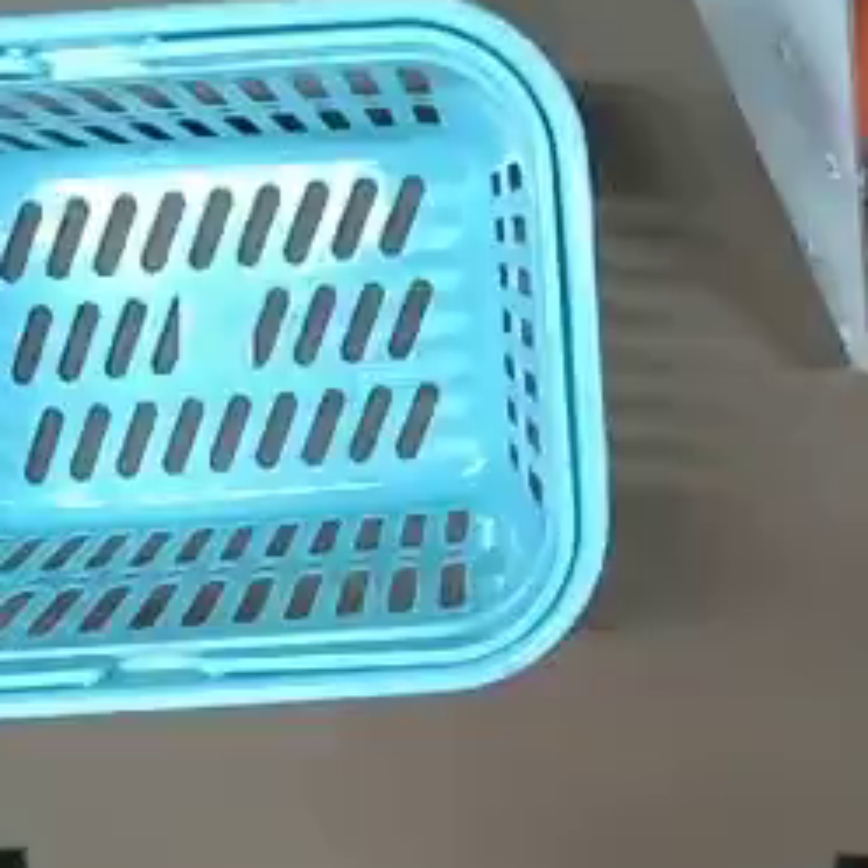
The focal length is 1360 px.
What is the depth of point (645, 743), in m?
0.66
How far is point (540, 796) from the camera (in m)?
0.66
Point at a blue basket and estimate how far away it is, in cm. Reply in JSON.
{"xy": [103, 362], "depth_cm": 62.7}
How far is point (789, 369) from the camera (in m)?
0.63
